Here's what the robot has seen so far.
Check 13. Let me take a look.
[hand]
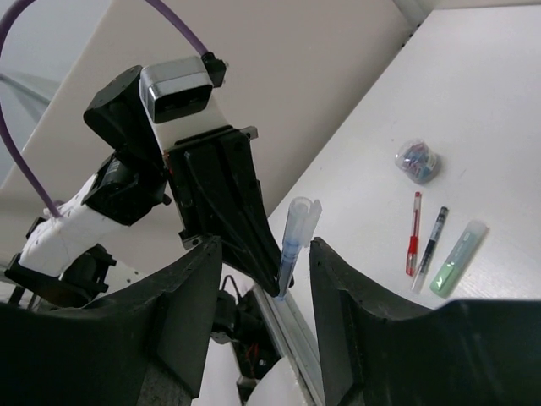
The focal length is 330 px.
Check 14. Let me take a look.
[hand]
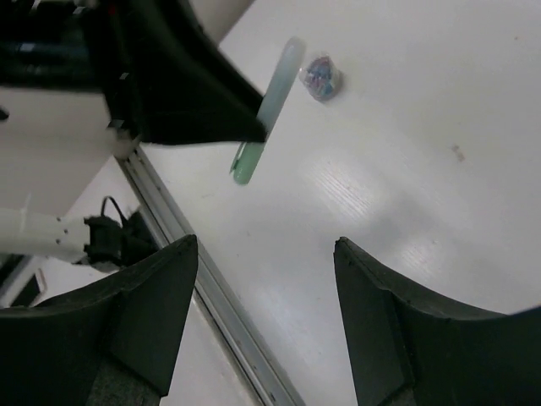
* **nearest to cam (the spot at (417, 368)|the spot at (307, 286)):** the spot at (417, 368)
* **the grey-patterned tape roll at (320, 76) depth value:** 530 mm
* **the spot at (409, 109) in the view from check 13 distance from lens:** 689 mm
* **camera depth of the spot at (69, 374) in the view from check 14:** 62 mm
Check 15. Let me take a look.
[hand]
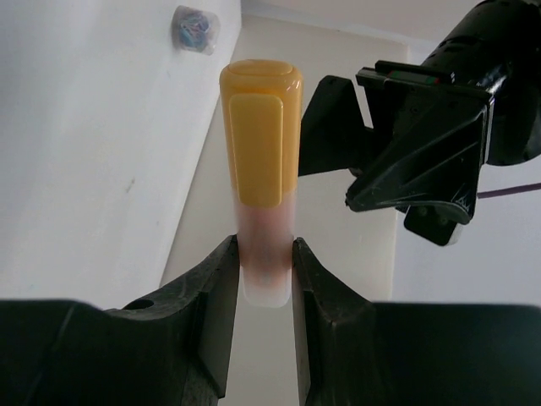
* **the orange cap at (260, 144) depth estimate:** 102 mm
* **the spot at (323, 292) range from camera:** 85 mm
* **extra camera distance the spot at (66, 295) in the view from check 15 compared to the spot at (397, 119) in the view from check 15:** 150 mm
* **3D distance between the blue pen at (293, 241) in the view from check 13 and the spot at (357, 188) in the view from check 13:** 549 mm
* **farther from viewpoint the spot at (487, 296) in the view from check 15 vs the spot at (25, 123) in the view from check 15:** the spot at (487, 296) in the view from check 15
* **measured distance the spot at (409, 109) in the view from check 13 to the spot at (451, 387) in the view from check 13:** 733 mm
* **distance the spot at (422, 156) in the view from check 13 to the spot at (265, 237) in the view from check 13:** 410 mm
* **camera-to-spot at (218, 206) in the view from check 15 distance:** 778 mm
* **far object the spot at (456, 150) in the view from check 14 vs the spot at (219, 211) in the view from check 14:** the spot at (219, 211) in the view from check 14
